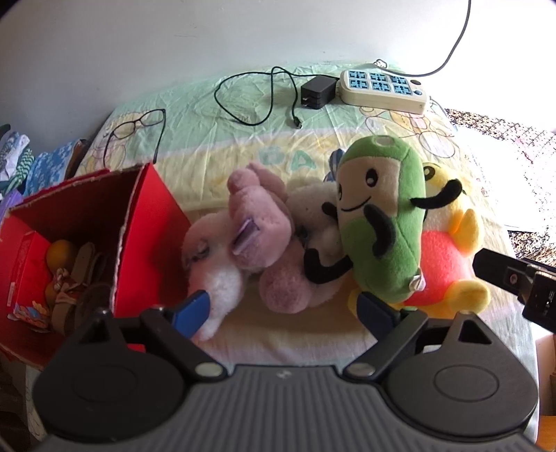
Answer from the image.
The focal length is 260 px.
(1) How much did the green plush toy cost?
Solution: Can't tell from the photo.
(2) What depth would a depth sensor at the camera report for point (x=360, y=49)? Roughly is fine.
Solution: roughly 47 centimeters
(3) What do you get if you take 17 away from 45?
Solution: Taking 17 away from 45 leaves 28.
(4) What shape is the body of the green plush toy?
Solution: It is a rounded, elongated oval.
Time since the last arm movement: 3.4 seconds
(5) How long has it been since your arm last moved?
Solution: 3.4 seconds.
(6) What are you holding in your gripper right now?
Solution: Nothing, as far as I can see.
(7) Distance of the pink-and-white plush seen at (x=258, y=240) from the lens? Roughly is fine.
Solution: roughly 15 centimeters
